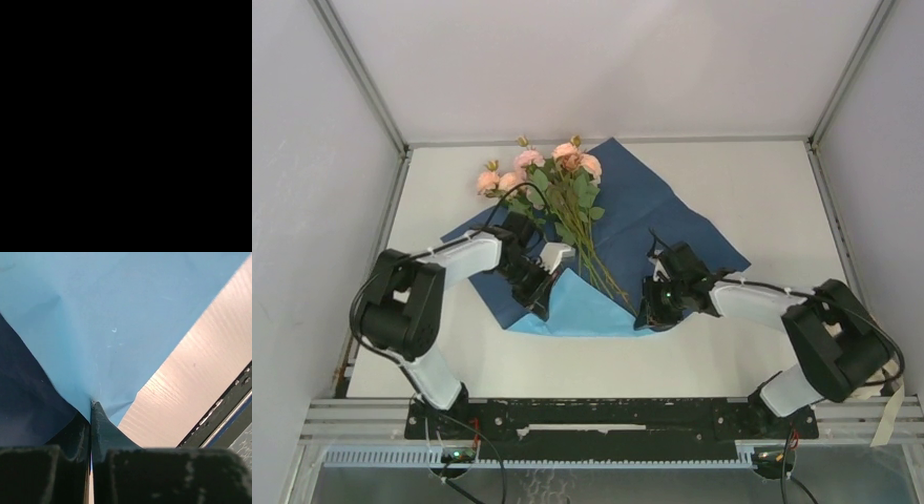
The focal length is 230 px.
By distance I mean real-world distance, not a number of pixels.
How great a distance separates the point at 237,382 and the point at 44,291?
0.241 m

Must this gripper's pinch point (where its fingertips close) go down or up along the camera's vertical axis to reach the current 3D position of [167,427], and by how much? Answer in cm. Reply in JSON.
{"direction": "down", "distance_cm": 3.4}

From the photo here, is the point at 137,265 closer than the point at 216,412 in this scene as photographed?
Yes

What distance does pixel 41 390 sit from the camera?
0.135m

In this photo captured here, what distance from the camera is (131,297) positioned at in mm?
143

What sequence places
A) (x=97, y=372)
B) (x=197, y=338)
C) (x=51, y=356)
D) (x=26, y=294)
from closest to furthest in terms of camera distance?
(x=26, y=294)
(x=51, y=356)
(x=97, y=372)
(x=197, y=338)

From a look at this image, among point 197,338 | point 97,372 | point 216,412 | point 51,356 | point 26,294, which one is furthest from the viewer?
point 216,412

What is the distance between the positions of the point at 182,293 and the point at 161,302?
1.8 cm

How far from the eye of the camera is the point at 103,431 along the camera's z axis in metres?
0.092

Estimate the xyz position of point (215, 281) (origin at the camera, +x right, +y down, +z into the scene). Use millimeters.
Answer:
(65, -71, 177)

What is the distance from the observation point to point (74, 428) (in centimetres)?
9.5

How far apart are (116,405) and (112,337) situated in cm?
5.7

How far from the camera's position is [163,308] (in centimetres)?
16.1

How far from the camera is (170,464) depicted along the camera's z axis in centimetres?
3.3

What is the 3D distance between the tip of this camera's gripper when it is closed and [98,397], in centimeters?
1.8

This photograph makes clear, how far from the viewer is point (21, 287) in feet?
0.343

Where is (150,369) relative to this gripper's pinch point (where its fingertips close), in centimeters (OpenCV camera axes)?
(4.2, -2.5, 3.7)

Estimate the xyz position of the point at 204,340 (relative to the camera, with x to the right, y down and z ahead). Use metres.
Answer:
(0.067, -0.032, 0.206)

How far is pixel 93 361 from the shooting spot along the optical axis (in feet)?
0.494

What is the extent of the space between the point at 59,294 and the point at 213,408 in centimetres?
22.7

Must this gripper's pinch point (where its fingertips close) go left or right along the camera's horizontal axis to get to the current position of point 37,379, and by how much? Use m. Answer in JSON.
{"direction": "left", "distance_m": 0.030}

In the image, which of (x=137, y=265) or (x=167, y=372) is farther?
(x=167, y=372)

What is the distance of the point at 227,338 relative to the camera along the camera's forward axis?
224 mm

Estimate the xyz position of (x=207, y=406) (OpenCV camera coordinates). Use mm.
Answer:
(91, 33, 271)

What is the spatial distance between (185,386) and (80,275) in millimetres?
148

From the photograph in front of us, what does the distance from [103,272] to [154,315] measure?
5.1 centimetres

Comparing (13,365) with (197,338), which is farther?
(197,338)
